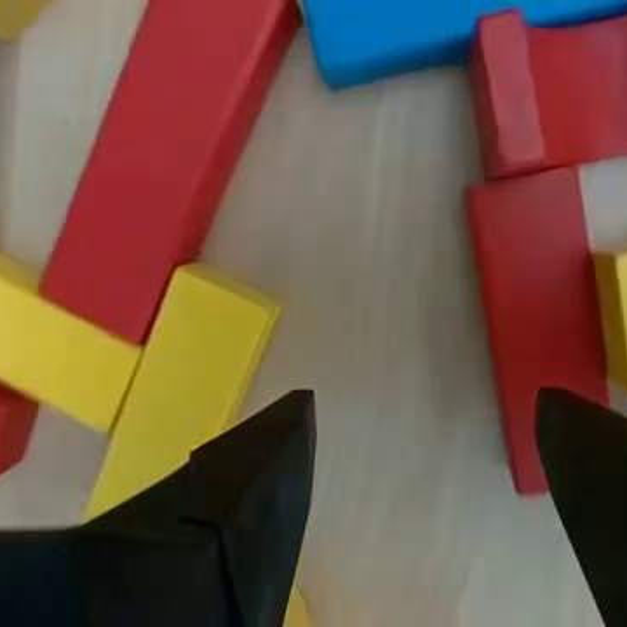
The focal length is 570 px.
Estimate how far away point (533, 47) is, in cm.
12.2
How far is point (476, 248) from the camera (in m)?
0.134
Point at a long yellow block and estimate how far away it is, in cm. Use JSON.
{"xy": [216, 319], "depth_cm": 13.7}
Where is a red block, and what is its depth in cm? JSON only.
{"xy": [208, 44], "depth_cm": 12.6}
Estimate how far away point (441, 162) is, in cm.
13.9
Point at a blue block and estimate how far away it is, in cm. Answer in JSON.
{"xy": [378, 37], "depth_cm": 12.4}
